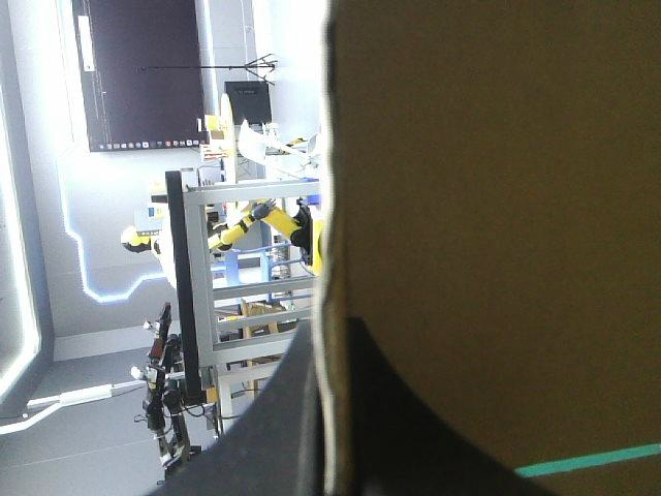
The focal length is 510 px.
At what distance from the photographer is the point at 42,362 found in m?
4.746

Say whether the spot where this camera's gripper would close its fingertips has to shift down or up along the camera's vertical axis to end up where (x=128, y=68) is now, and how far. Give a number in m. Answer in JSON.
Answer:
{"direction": "up", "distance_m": 1.437}

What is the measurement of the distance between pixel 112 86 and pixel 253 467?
5.172m

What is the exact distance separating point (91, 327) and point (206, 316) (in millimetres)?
3990

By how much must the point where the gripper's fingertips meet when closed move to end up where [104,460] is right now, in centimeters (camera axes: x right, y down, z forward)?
(-159.1, 167.7, 358.5)

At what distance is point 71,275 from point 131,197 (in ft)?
3.028

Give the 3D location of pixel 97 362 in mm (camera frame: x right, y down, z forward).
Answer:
(-2165, 1323, 4878)

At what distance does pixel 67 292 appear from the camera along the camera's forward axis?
4.894m

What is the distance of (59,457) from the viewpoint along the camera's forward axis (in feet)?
12.253

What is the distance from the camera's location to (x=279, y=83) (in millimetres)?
4360

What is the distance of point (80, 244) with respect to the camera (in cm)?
484.4

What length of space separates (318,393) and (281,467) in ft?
0.074

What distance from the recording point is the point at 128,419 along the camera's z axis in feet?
13.367

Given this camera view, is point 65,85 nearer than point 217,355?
No

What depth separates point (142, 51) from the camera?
4.700 m

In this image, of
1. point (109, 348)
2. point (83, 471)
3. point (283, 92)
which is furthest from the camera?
point (109, 348)

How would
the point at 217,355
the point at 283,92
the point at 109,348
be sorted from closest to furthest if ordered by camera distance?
the point at 217,355 < the point at 283,92 < the point at 109,348

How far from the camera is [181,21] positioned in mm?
4737

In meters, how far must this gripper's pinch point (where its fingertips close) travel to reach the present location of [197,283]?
1.489

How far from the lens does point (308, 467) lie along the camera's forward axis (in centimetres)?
6.5

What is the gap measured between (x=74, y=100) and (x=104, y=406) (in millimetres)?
2679

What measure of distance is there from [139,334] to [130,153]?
178.0 cm

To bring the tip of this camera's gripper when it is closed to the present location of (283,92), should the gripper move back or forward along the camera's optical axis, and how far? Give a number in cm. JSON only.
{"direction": "forward", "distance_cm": 416.4}

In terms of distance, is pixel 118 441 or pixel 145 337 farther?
pixel 145 337

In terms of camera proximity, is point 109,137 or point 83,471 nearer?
point 83,471

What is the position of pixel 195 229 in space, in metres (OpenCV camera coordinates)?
(-0.389, 0.022, 1.521)

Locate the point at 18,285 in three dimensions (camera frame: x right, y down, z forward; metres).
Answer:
(-2.668, 0.547, 4.468)
